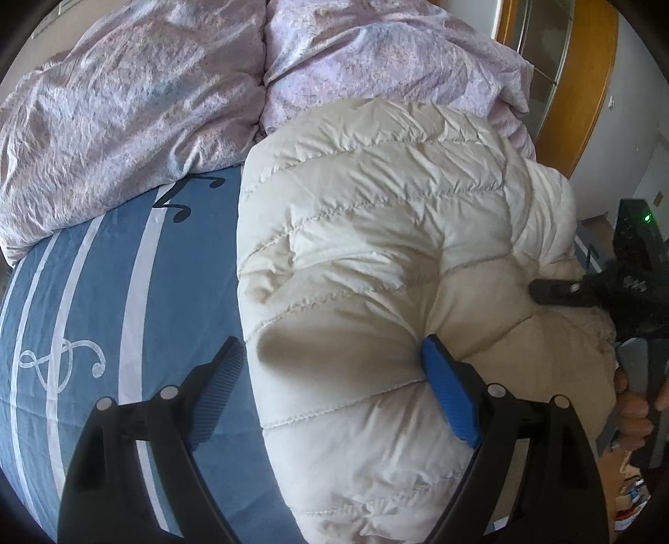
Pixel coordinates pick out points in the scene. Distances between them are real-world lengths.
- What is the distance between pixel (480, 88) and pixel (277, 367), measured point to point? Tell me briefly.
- roughly 459 mm
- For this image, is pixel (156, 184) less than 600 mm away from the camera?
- Yes.
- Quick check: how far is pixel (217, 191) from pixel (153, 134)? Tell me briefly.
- About 134 mm.
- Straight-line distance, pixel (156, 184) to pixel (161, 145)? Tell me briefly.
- The distance is about 65 mm.
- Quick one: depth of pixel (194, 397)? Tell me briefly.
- Approximately 66 mm.
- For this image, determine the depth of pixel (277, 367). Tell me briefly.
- Somewhere near 102 mm.
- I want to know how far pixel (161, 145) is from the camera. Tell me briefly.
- The camera is 253 mm from pixel (161, 145).
